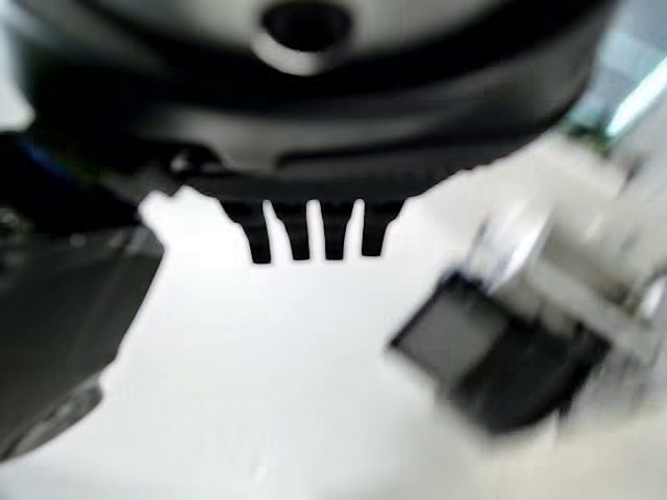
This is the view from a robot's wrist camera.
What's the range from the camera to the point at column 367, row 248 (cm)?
12.7 cm or so.
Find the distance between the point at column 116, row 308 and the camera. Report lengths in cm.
Approximately 8.1 cm.
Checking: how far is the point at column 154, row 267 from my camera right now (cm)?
8.4 cm from the camera.
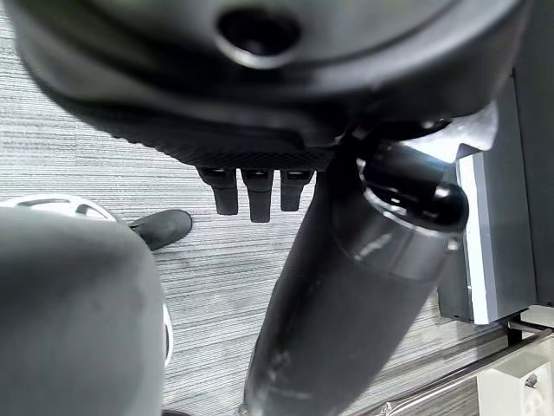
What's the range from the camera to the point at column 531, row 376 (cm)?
80.4 cm or so.
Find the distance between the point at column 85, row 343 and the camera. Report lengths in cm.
Approximately 11.9 cm.
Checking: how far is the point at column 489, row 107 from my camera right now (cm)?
6.1 cm from the camera.
